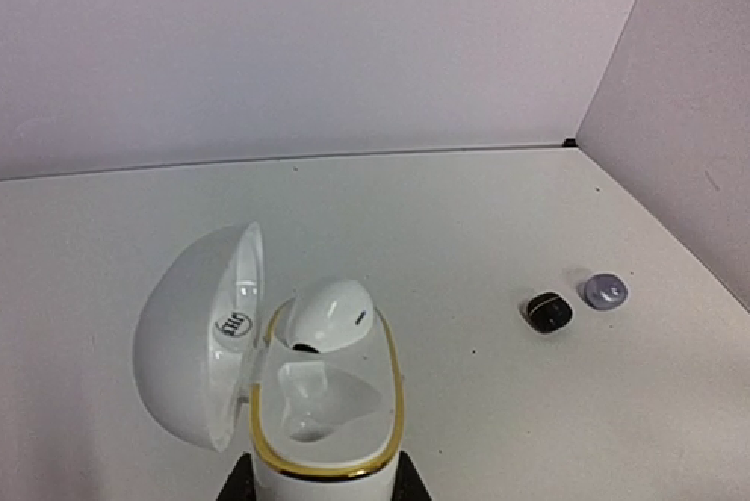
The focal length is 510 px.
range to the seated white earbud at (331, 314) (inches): 3
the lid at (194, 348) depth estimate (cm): 8
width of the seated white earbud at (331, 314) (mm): 15
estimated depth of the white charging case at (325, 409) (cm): 7
